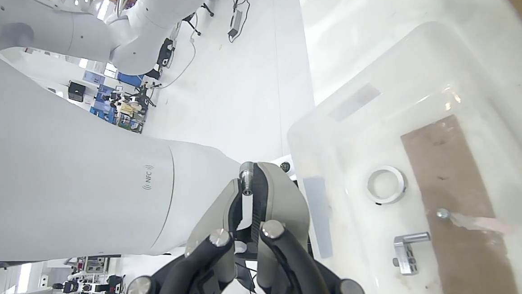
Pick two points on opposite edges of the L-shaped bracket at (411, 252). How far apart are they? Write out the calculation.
Physical span ≈ 4.6 cm
Edges: (410, 275), (412, 233)
Span in the image = √((412 - 410)² + (275 - 233)²) = 42 px
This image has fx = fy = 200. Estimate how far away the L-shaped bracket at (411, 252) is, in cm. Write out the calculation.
Depth = focal length × physical span / span in the image = 200 × 4.6 / 42 = 21.9 cm
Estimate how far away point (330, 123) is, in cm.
30.5
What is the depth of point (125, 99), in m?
3.600
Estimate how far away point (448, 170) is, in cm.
22.5
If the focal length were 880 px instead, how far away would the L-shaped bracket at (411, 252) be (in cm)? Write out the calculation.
Depth = focal length × physical span / span in the image = 880 × 4.6 / 42 = 96.4 cm
